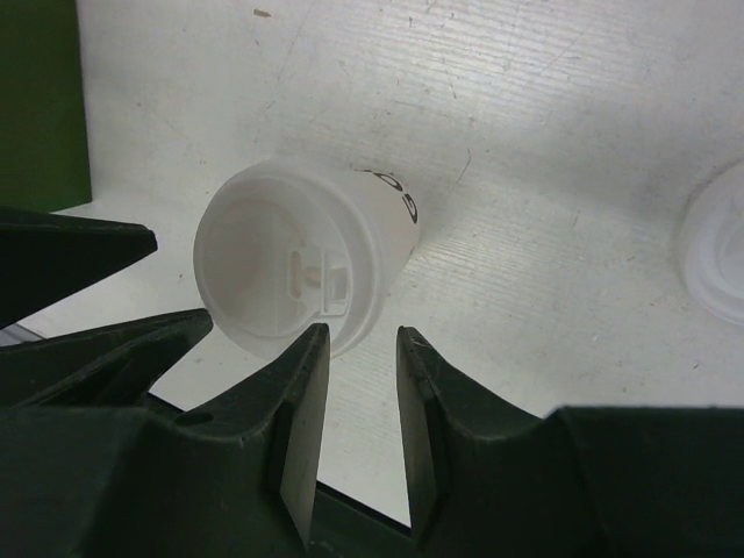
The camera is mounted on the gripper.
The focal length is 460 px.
fingertip approach offset of the cup at pixel x=303, y=243 ... 43 mm
depth to the whitish round lid at pixel x=712, y=249 ... 218 mm
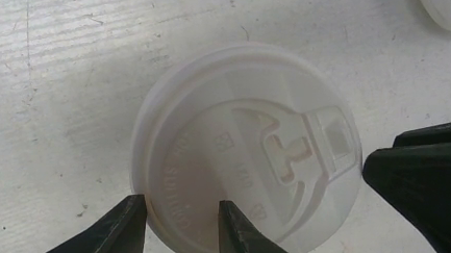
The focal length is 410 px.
fingertip approach offset of the whitish round lid at pixel x=243, y=124 ... 18 mm
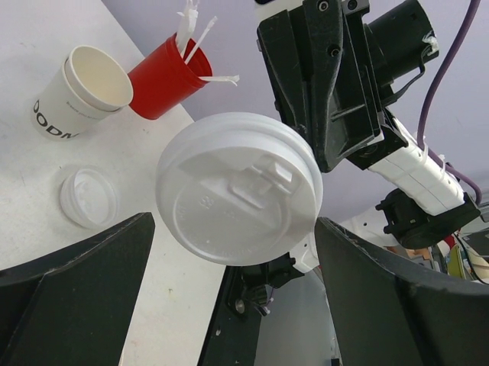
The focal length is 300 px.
fingertip approach offset of the round whitish lid at pixel x=240, y=183 ... 8 mm
